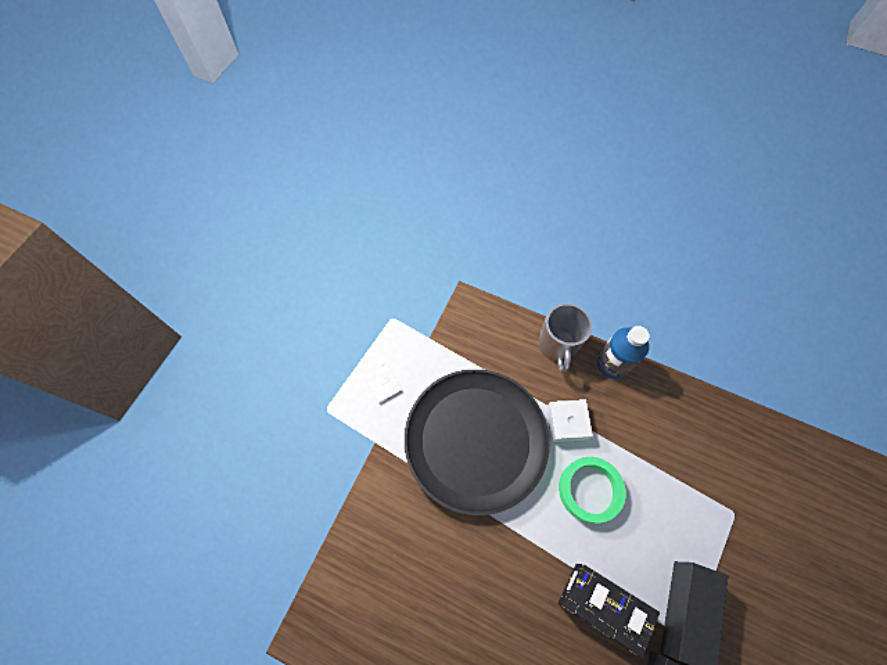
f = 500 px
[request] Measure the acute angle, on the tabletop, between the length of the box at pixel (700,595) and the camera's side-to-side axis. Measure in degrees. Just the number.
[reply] 71
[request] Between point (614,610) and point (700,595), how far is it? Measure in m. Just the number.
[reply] 0.123
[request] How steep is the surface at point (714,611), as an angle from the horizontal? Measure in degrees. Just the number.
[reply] 0
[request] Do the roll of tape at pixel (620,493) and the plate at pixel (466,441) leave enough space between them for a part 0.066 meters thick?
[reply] No
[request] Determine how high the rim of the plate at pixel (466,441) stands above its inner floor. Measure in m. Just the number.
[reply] 0.019
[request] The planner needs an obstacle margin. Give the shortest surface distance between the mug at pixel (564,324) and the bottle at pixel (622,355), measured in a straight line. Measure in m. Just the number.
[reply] 0.036
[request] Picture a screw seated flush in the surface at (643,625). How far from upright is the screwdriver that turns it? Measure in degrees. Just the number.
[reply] 0
